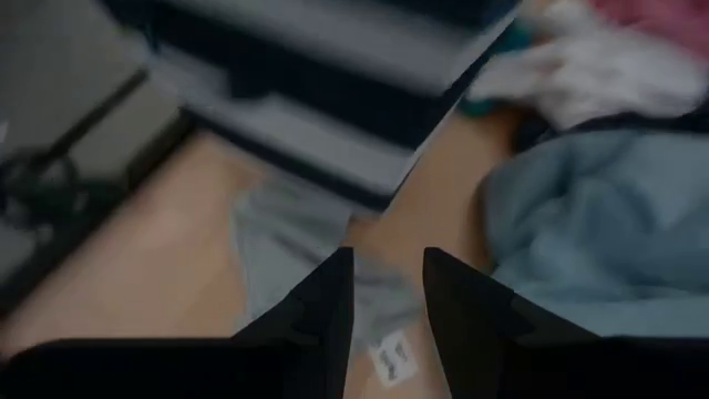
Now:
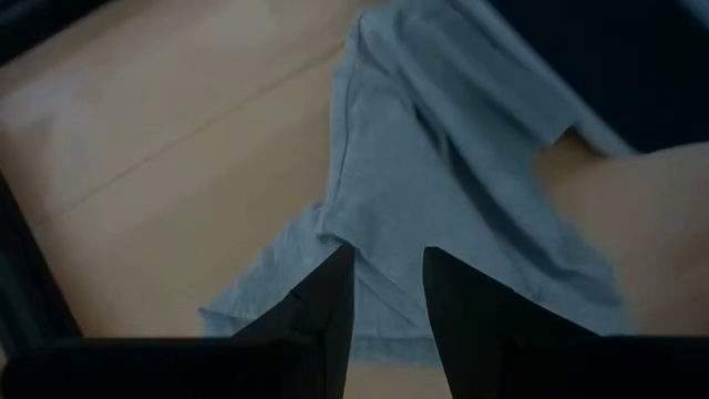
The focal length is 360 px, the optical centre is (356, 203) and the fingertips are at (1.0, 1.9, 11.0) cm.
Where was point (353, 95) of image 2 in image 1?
[241, 241]
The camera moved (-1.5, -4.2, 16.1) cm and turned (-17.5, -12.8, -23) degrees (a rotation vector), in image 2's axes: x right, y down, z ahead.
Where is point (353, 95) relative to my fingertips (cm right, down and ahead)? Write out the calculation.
Same point in image 1: (241, 241)
Lens distortion: small, but the point shifts too little to triangulate reliably
Depth by eye ~ 17.6 cm
Right of the camera = (x - centre x) * depth / focal length = (353 - 356) * 17.6 / 360 = -0.1 cm
Down from the camera = (y - centre y) * depth / focal length = (95 - 203) * 17.6 / 360 = -5.3 cm
From the fingertips = (right, down, depth) - fingertips = (-0.1, -5.3, 17.6) - (1.0, 1.9, 11.0) = (-1.1, -7.2, 6.6) cm
Between the fingers? no
